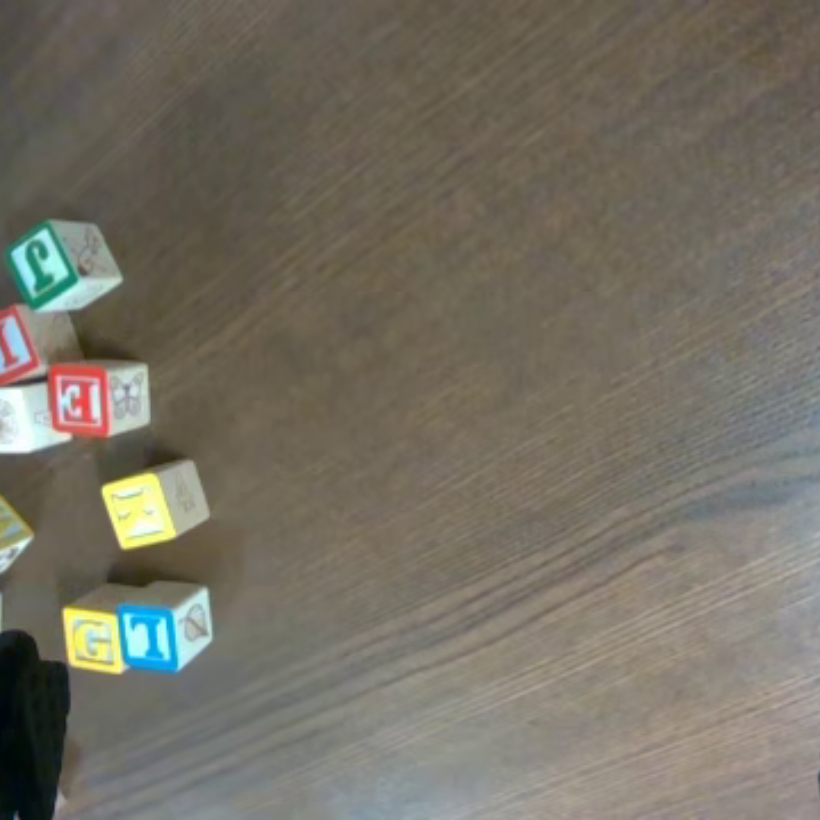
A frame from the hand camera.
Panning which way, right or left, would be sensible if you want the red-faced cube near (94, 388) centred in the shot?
left
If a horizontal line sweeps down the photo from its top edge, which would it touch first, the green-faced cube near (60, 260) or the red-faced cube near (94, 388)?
the green-faced cube
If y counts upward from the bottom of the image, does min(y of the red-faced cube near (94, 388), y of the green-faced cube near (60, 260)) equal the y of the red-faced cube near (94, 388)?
yes
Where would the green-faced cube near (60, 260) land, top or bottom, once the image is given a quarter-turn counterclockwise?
bottom
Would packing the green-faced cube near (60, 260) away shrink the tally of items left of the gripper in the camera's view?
yes
